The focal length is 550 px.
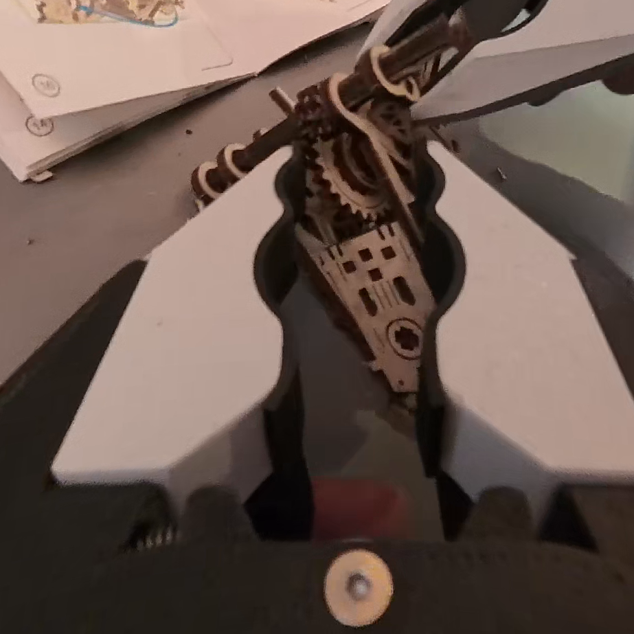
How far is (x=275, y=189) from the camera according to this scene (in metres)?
0.11

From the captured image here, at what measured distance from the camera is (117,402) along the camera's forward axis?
0.08 m

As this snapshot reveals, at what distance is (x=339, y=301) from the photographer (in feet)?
0.53

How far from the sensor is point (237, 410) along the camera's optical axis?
0.241 feet

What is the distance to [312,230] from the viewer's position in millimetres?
154

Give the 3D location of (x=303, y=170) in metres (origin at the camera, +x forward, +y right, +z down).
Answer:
(0.131, -0.003, -0.037)

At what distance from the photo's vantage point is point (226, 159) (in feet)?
0.50

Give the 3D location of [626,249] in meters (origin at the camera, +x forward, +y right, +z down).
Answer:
(0.271, 0.159, -0.036)

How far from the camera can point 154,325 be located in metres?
0.09

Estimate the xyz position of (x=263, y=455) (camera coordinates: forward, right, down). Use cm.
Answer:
(7.8, -0.7, 1.7)

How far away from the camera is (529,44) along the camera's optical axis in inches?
4.80

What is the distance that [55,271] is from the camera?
0.479 ft
